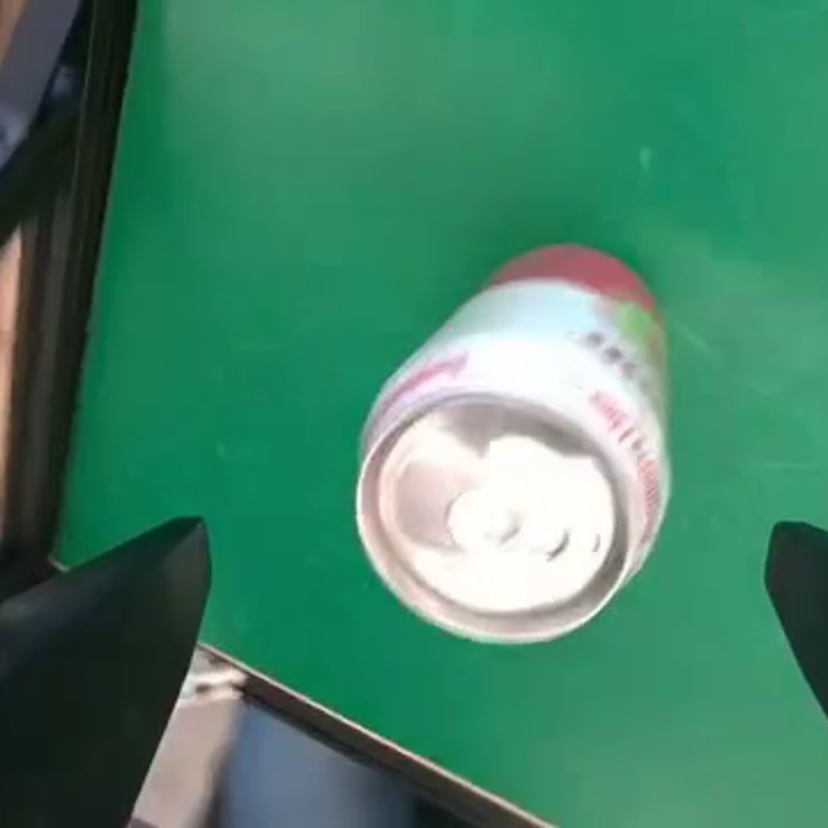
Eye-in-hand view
The can sits 15 cm from the camera.
Relative to the jaws, the side-to-side position of the can is 1 cm right.
